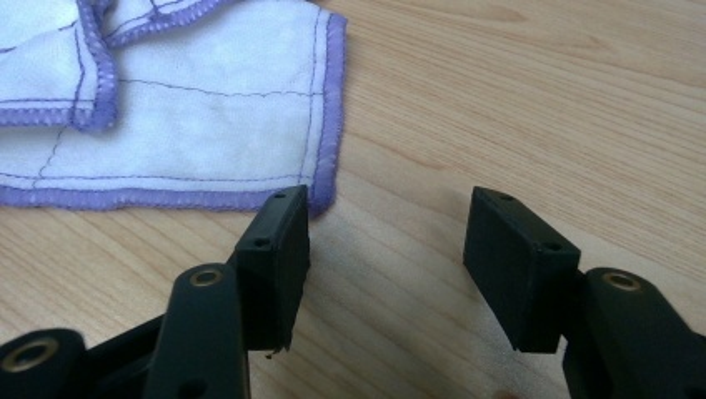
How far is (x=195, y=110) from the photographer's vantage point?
0.13 meters

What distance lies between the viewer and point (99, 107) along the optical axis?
11.8 centimetres

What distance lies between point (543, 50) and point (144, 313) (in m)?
0.18

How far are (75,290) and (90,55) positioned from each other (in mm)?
78

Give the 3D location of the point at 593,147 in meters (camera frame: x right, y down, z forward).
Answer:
(0.087, -0.019, 0.130)

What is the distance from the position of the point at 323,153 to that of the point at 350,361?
66mm

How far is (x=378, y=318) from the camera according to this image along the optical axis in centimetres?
10.1

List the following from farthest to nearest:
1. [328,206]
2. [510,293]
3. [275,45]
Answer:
1. [275,45]
2. [328,206]
3. [510,293]

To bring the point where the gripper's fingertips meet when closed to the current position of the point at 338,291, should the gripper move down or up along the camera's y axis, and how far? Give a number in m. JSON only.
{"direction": "down", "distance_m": 0.020}

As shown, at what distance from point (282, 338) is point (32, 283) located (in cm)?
8.5

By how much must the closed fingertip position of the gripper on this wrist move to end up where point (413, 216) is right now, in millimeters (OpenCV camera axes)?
(11, -1, 3)

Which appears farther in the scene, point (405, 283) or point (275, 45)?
point (275, 45)

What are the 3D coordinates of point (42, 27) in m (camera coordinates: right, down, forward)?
(-0.110, -0.061, 0.128)

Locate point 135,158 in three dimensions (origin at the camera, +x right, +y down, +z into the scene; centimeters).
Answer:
(-7.2, -1.3, 11.9)

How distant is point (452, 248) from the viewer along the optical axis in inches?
4.35

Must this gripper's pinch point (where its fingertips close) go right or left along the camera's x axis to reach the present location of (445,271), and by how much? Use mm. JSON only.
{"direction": "right", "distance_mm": 19}

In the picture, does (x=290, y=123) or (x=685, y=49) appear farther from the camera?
(x=685, y=49)

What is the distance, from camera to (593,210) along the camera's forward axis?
118 mm

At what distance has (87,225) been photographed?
113mm

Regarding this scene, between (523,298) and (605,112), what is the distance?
4.22 inches

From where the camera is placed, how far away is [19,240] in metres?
0.11

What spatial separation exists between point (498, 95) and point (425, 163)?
4.6cm

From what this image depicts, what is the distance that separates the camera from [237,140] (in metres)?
0.12

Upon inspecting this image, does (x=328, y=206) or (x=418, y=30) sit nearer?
(x=328, y=206)

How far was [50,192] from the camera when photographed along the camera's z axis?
11.5 cm

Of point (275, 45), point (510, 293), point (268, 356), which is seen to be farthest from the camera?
point (275, 45)

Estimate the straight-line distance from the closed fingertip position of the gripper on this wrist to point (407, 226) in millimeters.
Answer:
9
